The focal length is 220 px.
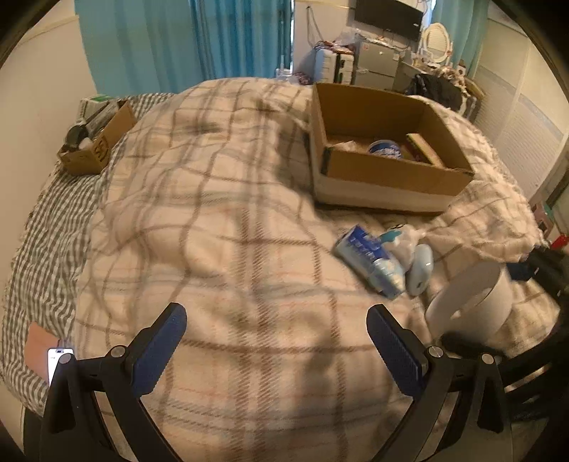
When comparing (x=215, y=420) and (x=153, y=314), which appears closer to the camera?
(x=215, y=420)

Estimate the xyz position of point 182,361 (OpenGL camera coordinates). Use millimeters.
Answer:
(-58, -70, -102)

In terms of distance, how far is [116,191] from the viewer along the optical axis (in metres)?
0.249

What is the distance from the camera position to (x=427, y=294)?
201 mm

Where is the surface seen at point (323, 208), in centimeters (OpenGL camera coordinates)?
(5.2, 3.9, -27.3)

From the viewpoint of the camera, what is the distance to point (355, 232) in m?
0.194

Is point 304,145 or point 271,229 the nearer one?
point 271,229

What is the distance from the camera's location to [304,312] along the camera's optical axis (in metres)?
0.129

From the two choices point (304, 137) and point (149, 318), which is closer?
point (149, 318)

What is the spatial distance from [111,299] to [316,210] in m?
0.245

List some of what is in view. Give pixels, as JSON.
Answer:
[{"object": "blue tub", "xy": [385, 151]}]

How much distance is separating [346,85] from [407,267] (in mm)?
291

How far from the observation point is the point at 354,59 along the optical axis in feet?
4.226

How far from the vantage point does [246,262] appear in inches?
6.12

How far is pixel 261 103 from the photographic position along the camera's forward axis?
12.11 inches

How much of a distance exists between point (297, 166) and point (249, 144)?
0.073 meters

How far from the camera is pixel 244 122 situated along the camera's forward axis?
301mm

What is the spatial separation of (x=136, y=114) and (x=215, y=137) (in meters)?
0.436
